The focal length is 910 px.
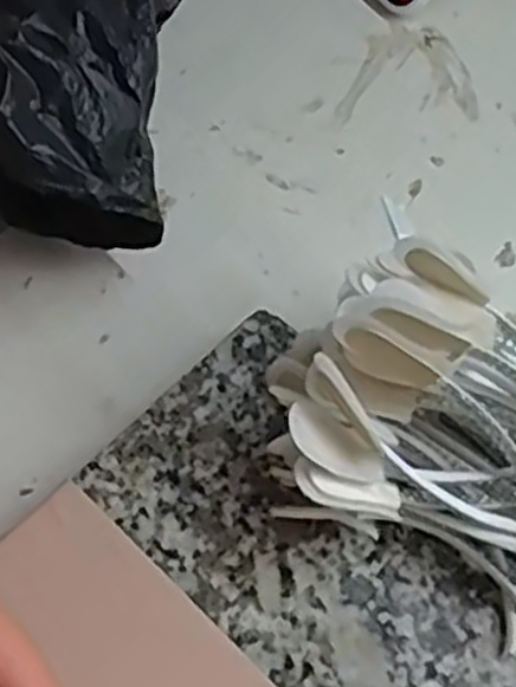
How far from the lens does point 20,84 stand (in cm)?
37.0

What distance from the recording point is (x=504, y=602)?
0.378 metres

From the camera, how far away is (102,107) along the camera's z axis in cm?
39.1

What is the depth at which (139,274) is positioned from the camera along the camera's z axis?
1.497ft

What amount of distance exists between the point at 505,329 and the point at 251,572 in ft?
0.461

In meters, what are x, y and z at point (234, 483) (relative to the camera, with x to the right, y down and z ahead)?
(-0.010, 0.058, 0.387)

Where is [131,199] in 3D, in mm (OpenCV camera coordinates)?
(-57, -65, 401)

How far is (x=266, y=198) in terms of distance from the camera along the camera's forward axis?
0.489 m

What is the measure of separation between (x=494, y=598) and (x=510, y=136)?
0.277 m

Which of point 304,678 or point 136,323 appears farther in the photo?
point 136,323

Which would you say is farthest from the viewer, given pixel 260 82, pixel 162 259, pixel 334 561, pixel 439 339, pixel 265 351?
pixel 260 82

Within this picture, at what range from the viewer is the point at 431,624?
1.217 ft

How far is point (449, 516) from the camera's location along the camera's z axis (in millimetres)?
361

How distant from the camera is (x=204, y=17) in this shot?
1.791ft

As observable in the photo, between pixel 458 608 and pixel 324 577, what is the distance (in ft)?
0.177

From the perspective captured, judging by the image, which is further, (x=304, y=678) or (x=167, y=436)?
(x=167, y=436)

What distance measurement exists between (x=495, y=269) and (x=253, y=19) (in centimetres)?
21.6

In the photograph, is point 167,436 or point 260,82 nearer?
point 167,436

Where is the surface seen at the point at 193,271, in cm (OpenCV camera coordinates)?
(-3.3, -3.7, 46.1)

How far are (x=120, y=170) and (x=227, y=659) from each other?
209 millimetres

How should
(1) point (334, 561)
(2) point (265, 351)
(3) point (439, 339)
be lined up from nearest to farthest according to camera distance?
(3) point (439, 339) → (1) point (334, 561) → (2) point (265, 351)

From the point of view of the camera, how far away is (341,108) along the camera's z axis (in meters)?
0.524

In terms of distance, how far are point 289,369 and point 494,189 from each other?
0.188 m
